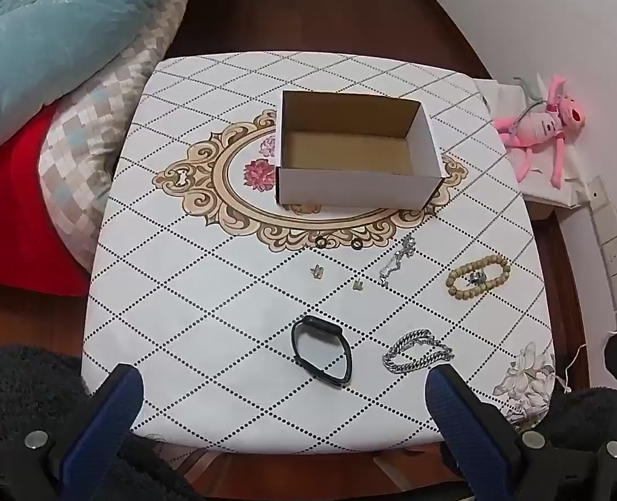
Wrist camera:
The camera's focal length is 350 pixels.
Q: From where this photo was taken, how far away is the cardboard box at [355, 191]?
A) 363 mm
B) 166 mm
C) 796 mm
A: A)
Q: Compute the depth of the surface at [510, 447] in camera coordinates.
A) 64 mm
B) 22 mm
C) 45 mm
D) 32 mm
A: A)
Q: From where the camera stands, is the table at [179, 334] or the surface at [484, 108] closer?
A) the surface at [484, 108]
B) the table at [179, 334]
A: B)
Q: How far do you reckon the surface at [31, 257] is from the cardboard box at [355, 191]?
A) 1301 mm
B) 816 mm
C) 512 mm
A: C)
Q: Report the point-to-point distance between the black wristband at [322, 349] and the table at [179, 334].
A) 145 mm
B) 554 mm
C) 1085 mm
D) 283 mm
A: A)
